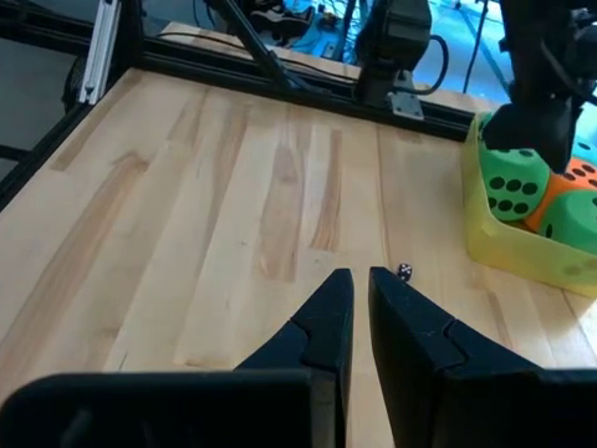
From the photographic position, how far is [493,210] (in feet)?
1.591

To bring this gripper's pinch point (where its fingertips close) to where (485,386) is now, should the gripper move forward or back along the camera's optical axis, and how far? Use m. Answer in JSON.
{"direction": "back", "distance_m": 0.060}

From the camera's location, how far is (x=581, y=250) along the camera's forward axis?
412 millimetres

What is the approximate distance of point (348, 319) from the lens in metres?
0.079

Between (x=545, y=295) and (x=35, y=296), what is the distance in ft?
1.630

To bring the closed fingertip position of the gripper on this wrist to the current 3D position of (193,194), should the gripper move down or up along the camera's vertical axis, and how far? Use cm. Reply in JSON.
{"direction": "up", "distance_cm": 5.0}

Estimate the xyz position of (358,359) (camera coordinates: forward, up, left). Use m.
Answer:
(0.346, -0.116, -0.052)

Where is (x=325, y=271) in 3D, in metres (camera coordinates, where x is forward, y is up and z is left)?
(0.405, -0.048, -0.027)

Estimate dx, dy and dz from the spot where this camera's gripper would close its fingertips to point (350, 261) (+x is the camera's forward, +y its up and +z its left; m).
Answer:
(0.312, -0.021, -0.035)

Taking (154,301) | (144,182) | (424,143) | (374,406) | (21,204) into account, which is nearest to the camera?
(374,406)

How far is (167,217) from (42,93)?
1.901m

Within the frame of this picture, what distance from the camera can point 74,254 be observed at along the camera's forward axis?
1.213 feet

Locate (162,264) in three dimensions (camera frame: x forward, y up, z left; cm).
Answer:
(37.8, -3.7, 12.2)

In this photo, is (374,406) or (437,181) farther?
(437,181)

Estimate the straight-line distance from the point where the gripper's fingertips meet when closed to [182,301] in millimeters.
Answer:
278

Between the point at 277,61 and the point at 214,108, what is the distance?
11.5 centimetres

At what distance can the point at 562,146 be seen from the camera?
1.184 feet

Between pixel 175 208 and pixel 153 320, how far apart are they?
130 mm

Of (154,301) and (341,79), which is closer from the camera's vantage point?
(154,301)

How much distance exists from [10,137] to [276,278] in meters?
1.751

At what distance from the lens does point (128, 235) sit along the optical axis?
394mm

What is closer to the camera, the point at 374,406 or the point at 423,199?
the point at 374,406

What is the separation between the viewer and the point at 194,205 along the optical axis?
436 mm

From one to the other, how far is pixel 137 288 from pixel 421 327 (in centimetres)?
32.9

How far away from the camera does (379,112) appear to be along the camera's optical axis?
0.620 meters

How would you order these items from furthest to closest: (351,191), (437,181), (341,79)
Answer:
(341,79) → (437,181) → (351,191)

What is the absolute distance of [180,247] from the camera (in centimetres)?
39.5
